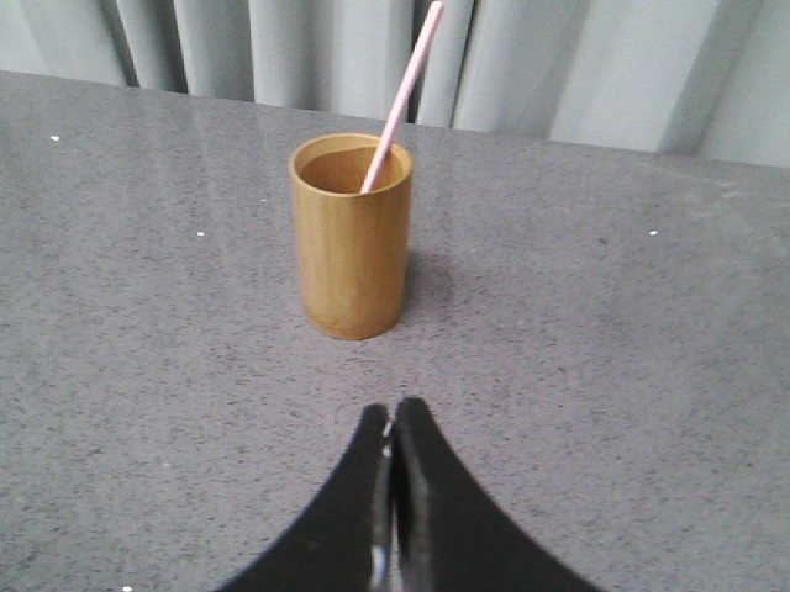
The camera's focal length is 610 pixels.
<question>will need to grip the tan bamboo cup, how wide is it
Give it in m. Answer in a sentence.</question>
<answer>To fit around the tan bamboo cup, the fingers should spread 0.07 m.</answer>
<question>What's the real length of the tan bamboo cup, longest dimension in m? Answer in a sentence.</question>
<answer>At its longest, the tan bamboo cup measures roughly 0.15 m.</answer>
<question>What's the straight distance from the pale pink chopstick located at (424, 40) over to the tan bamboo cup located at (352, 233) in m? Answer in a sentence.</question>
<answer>The actual distance between the pale pink chopstick located at (424, 40) and the tan bamboo cup located at (352, 233) is close to 0.14 m.</answer>
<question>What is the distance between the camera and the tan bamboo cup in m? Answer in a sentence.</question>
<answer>The tan bamboo cup lies at roughly 0.38 m from the camera.</answer>
